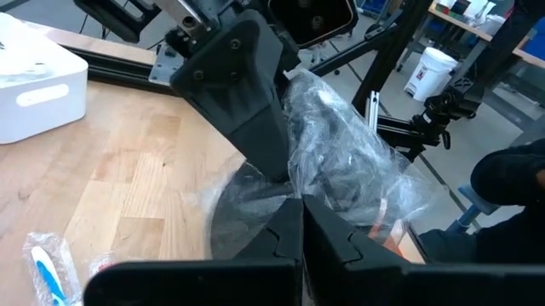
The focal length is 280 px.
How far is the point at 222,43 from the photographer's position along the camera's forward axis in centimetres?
13.3

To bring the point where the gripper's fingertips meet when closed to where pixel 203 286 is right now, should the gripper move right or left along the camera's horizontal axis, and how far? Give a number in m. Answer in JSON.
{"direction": "left", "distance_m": 0.020}

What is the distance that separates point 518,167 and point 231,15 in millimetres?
596

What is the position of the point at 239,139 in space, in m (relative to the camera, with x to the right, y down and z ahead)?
(-0.017, -0.008, 0.135)

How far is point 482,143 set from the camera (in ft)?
8.609

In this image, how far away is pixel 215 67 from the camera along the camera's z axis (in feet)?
0.460

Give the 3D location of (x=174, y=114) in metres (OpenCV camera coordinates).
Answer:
(-0.178, -0.073, 0.487)

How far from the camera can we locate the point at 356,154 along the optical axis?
130mm

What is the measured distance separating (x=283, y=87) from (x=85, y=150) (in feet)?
1.065

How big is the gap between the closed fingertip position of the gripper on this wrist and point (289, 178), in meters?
0.017

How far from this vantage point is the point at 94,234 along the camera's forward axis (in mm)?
288

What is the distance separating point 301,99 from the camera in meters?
0.150

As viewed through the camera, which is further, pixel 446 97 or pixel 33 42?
pixel 446 97

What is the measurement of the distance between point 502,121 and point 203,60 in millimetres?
4205

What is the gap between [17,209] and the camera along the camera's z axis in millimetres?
284

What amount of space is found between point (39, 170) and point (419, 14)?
0.623 metres

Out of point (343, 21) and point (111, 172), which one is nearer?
point (343, 21)

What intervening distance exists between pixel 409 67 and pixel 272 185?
13.899 feet

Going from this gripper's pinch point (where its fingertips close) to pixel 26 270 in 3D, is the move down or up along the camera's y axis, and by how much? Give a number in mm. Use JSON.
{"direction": "down", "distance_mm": 85}

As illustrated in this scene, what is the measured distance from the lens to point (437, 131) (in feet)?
2.350

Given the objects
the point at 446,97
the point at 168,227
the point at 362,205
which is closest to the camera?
the point at 362,205

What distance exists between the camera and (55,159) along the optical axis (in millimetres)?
342

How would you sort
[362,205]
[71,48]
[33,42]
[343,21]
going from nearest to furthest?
[362,205] → [343,21] → [33,42] → [71,48]

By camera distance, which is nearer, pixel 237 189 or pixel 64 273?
pixel 237 189

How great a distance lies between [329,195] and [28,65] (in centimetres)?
44.5

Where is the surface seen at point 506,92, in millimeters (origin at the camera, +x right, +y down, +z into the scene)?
(2677, -736, 3157)

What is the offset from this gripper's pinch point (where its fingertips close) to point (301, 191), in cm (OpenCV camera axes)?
(0.1, -0.4, 1.0)
